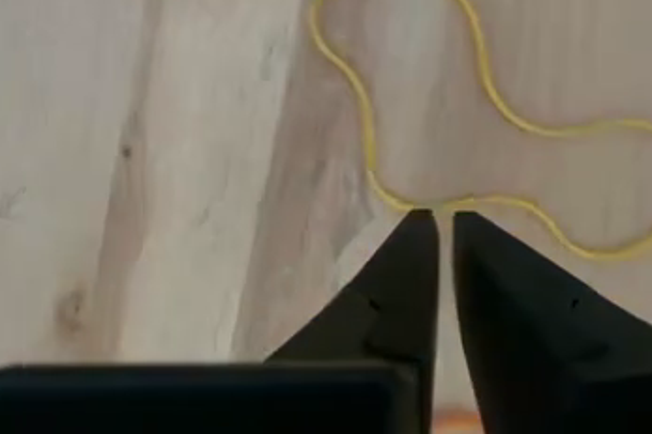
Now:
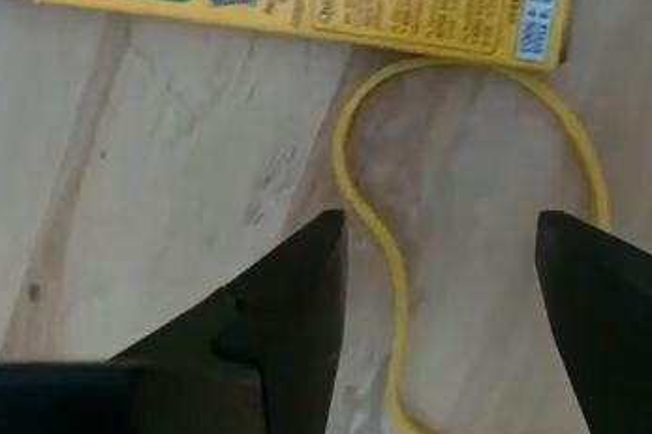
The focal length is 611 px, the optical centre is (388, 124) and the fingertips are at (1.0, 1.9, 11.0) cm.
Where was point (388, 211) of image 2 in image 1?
[349, 58]
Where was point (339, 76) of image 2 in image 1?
out of view
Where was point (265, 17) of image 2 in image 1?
out of view
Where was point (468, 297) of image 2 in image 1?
[409, 104]
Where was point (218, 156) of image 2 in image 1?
[237, 40]
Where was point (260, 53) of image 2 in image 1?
out of view
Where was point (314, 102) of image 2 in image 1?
out of view
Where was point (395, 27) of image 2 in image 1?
out of view
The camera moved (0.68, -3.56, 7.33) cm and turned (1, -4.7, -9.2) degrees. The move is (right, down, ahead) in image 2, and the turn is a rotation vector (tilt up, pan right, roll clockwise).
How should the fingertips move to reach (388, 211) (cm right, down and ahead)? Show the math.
In image 1: (349, 58)
Lens distortion: small
Without the rotation = (349, 58) rotated by (-1, 4.7, 9.2) degrees = (409, 67)
Parallax in y = 67 − 211 = -144 px
Pixels from centre = 67 − 124 = -57 px
Depth = (focal length × move down − pixels from centre × move ahead) / parallax = (611 × (-3.56) − (-57) × 7.33) / (-144) = (-2175.16 − (-417.81)) / (-144) = -1757.35 / (-144) = 12.2 cm
Right of the camera = (x − centre x) × depth / focal length = (388 − 388) × 12.2 / 611 = 0.0 cm
Down from the camera = (y − centre y) × depth / focal length = (211 − 124) × 12.2 / 611 = 1.7 cm
From the fingertips = (right, down, depth) − fingertips = (0.0, 1.7, 12.2) − (1.0, 1.9, 11.0) = (-1.0, -0.2, 1.2) cm
Between the fingers? maybe
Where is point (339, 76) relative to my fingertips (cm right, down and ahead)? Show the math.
In image 1: out of view, so can't triangulate
Depth by eye ≈ 11.9 cm
Right of the camera = (x − centre x) × depth / focal length = (339 − 388) × 11.9 / 611 = -1.0 cm
Down from the camera = (y − centre y) × depth / focal length = (76 − 124) × 11.9 / 611 = -0.9 cm
From the fingertips = (right, down, depth) − fingertips = (-1.0, -0.9, 11.9) − (1.0, 1.9, 11.0) = (-2.0, -2.8, 0.9) cm
Between the fingers? no
